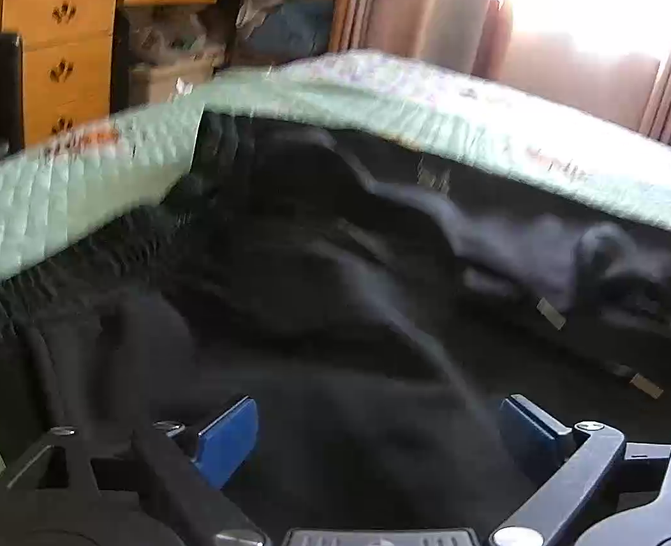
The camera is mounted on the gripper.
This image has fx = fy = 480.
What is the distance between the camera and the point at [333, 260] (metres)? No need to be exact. Roughly 0.27 m from the viewpoint.
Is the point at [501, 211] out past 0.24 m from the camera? Yes
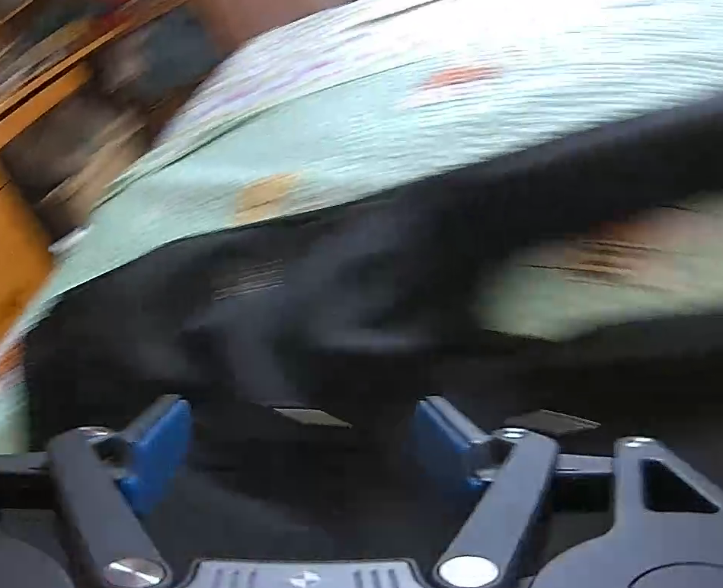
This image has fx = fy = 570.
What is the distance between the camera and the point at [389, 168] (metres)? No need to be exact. Roughly 0.54 m from the viewpoint.
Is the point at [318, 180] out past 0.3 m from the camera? Yes
